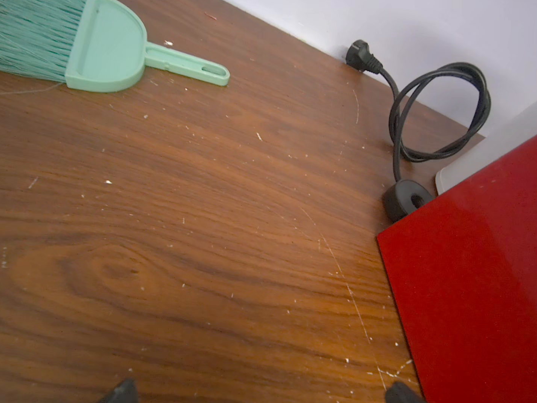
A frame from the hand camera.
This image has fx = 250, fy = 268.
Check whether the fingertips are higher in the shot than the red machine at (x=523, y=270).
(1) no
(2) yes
(1)

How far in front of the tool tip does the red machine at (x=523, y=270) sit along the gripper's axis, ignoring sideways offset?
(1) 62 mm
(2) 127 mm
(1)

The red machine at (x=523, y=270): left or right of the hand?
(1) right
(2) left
(1)

